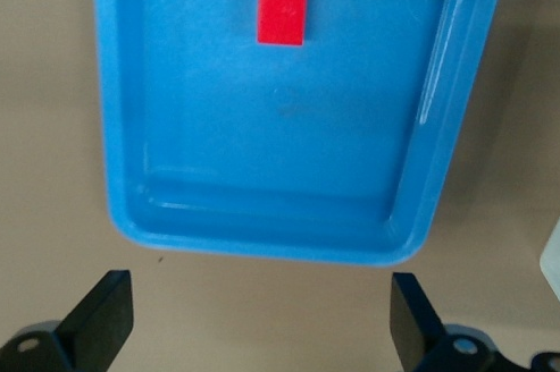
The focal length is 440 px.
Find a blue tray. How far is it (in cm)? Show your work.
Position in the image: (114, 82)
Edge pixels: (99, 60), (479, 60)
Span in the image = 479 - 99 = 380 px
True span ≈ 26.2 cm
Distance from the camera = focal length * true span / span in the image = 440 * 26.2 / 380 = 30.3 cm
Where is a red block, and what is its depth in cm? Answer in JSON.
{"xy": [282, 3], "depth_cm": 28.1}
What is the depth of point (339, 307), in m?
0.438
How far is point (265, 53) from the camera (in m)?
0.328
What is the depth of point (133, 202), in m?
0.360
